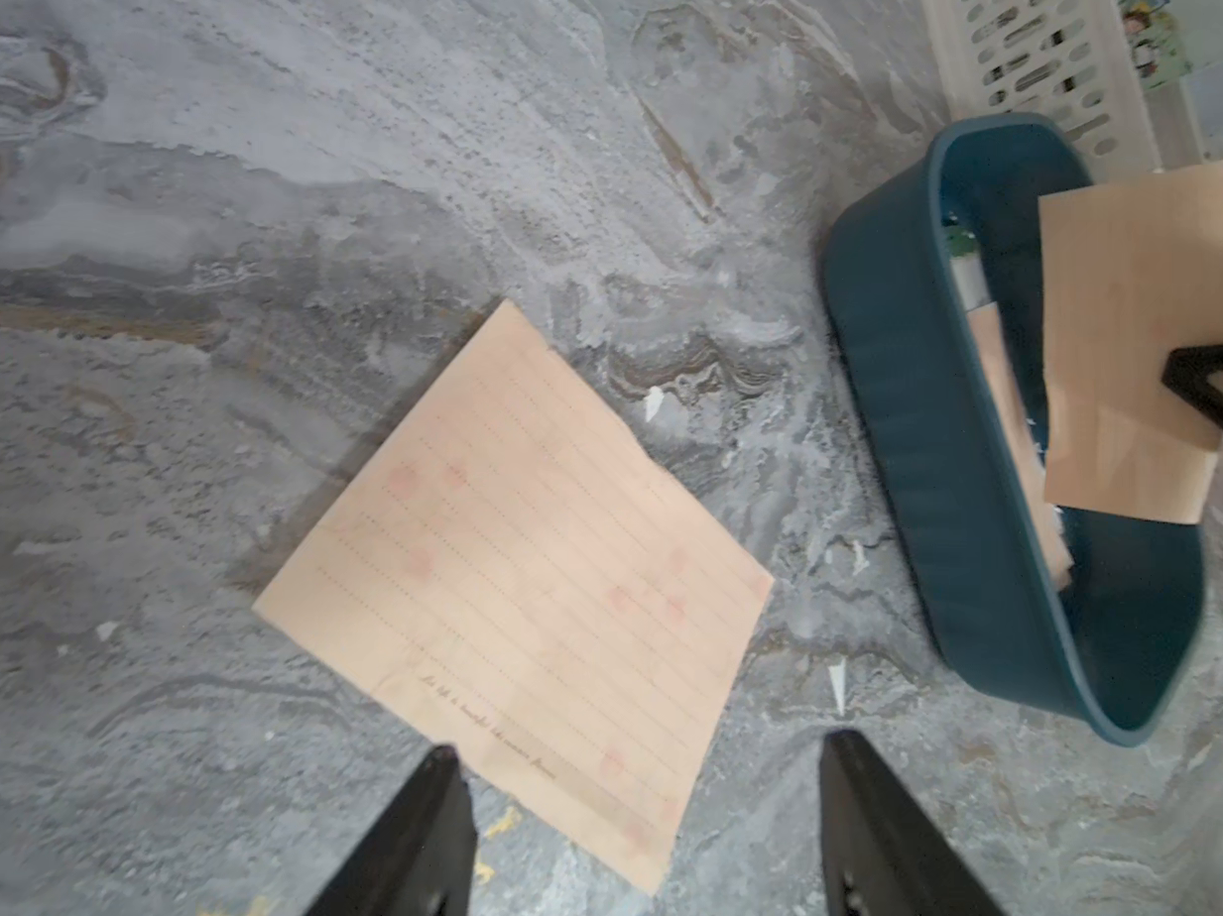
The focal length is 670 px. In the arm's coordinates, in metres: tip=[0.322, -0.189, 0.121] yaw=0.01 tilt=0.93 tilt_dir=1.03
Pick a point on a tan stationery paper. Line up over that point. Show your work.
Tan stationery paper: pixel (515, 583)
Spot straight below the gripper: (424, 685)
Gap right in the picture: about 0.024 m
Gap up in the picture: about 0.025 m
Picture right, in the arm's axes = (cos(yaw), sin(yaw)) = (cos(0.01), sin(0.01)) = (1.000, 0.010)
Picture up, in the arm's axes = (-sin(yaw), cos(yaw)) = (-0.010, 1.000)
Move = gap right * picture right + gap up * picture up = 0.024 * (1.000, 0.010) + 0.025 * (-0.010, 1.000) = (0.024, 0.025) m
New position = tip + move = (0.322, -0.189) + (0.024, 0.025) = (0.346, -0.164) m
Distance to move = sqrt(0.024^2 + 0.025^2) = 0.035 m
Lined up to begin with (within 0.02 m)? 0.035 >= 0.02, so no
